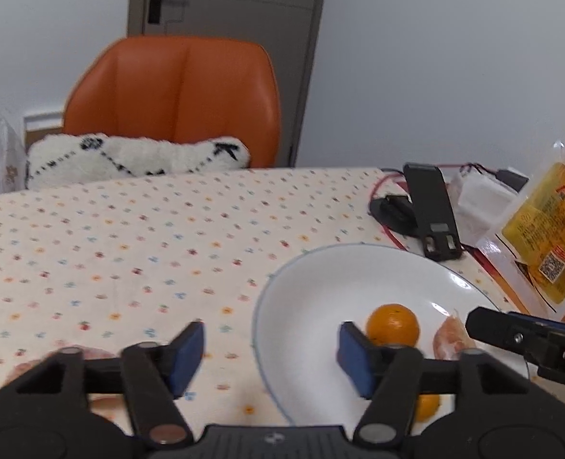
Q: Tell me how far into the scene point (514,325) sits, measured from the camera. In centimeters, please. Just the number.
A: 14.0
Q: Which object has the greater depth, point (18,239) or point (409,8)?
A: point (409,8)
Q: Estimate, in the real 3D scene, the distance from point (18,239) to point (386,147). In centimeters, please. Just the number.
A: 119.3
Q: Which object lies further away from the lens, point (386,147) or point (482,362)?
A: point (386,147)
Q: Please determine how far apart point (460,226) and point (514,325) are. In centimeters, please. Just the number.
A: 29.0
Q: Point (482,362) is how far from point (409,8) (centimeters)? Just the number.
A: 128.1
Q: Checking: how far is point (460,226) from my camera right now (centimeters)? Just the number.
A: 40.4
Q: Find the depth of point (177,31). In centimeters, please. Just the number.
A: 134.2
